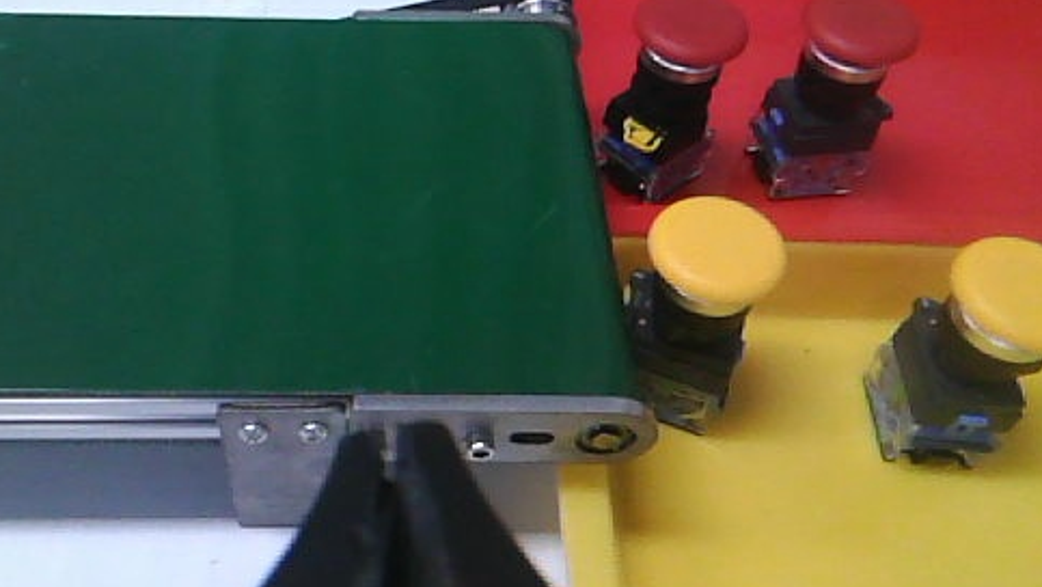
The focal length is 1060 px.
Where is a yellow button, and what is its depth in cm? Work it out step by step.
Position in the image: (721, 255)
Endpoints: (679, 203), (756, 299)
Size in pixels = sqrt((756 - 679)^2 + (299 - 203)^2) = 123 px
Real size: about 3.5 cm
Distance from the camera = focal length * real size / size in pixels = 1060 * 3.5 / 123 = 30.2 cm
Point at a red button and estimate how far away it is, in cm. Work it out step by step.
Position in the image: (687, 24)
Endpoints: (635, 28), (745, 28)
Size in pixels = 745 - 635 = 110 px
Real size: about 3.6 cm
Distance from the camera = focal length * real size / size in pixels = 1060 * 3.6 / 110 = 34.7 cm
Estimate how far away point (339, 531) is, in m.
0.089
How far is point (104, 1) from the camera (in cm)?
47.9
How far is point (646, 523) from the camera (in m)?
0.325
